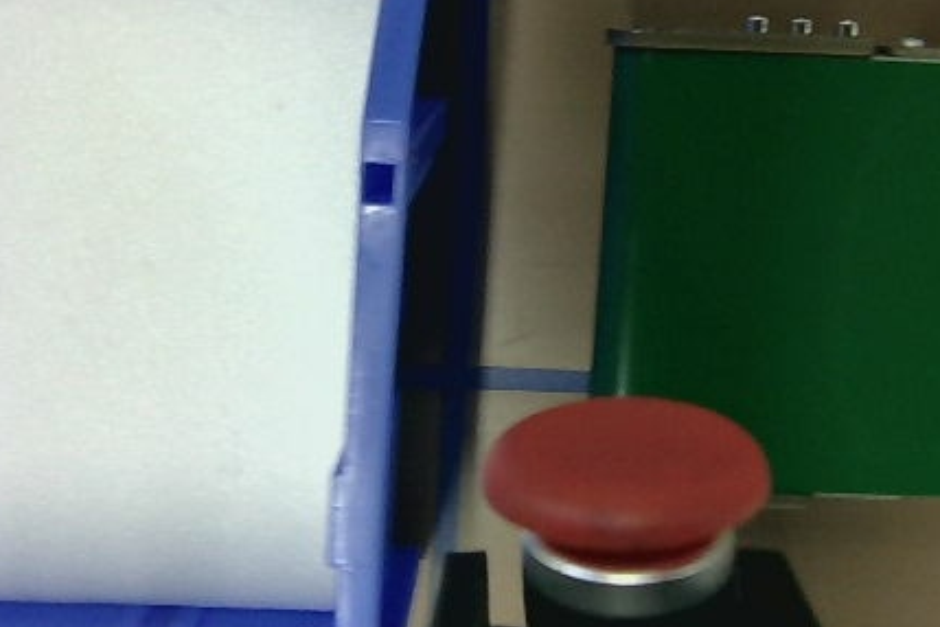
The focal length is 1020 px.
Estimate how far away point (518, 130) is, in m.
0.390
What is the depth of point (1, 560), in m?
0.397
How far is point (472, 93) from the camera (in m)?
0.386
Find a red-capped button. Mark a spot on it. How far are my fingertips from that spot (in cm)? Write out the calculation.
Where the fingertips would meet: pixel (625, 609), depth ≈ 16.0 cm
Red-capped button: pixel (625, 483), depth ≈ 14.0 cm
Forward = object depth − fingertip depth = 14.0 − 16.0 = -2.0 cm
Right of the fingertips ≈ -0.2 cm
Down from the fingertips ≈ -2.5 cm
Distance = √(forward² + right² + down²) = √((-2.0)² + (-0.2)² + (-2.5)²) = 3.2 cm
